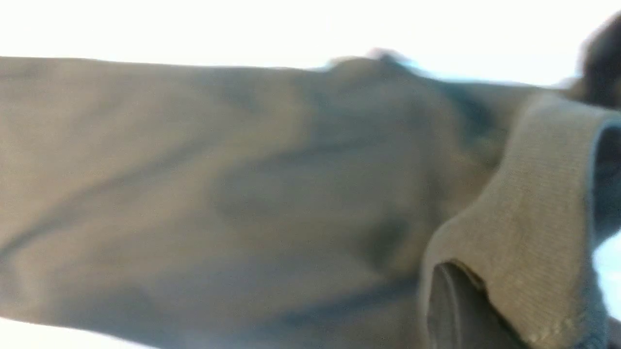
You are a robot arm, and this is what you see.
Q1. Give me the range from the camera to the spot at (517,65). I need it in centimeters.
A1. 28.4 centimeters

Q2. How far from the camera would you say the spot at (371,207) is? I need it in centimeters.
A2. 29.3 centimeters

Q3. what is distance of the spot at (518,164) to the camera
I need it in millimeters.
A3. 103 millimeters

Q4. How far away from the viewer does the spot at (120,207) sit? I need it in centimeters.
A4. 34.5 centimeters

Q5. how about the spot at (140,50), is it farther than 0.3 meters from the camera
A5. yes

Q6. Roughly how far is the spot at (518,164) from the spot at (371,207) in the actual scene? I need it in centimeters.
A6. 19.2 centimeters

